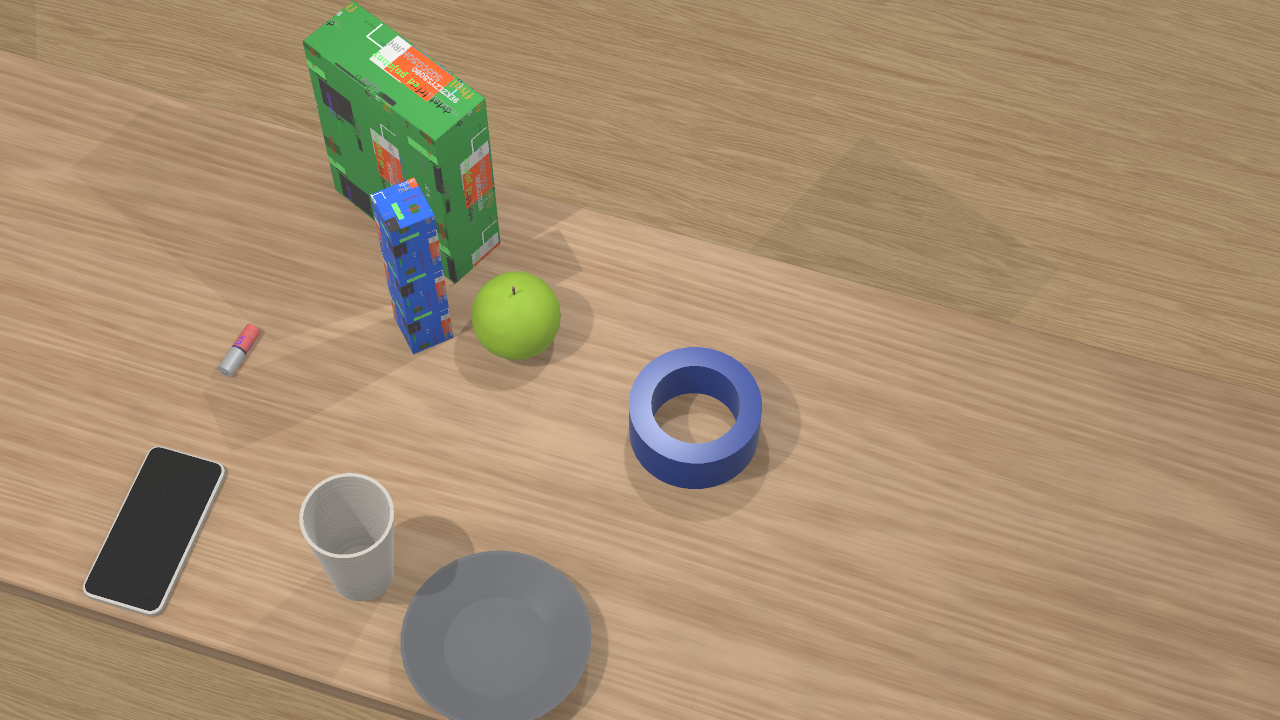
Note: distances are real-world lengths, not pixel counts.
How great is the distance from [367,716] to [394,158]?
1.066m

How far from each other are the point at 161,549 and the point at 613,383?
41.4 cm

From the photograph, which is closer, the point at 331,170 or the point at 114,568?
the point at 114,568

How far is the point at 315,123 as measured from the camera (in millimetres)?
3069

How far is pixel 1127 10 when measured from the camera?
3184 mm

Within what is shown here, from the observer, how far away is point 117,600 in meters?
1.678

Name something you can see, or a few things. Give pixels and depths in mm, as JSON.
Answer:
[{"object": "cup", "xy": [351, 528], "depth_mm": 1684}, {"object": "battery", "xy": [239, 350], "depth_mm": 1794}]

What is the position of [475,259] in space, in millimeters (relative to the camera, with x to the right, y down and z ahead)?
(-150, -92, 1847)

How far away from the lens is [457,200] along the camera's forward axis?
1.750m

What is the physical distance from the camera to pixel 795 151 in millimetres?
3044

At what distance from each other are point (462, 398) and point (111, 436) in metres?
0.307

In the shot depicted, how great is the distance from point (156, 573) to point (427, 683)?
9.99 inches

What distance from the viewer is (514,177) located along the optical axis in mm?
3019

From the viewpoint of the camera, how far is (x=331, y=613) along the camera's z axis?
1681 millimetres

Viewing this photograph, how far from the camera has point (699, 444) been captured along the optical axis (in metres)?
1.708

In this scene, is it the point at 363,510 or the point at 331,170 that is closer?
the point at 363,510

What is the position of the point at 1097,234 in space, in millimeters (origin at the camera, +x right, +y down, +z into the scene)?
(672, -184, 2969)

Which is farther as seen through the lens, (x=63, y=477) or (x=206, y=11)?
(x=206, y=11)
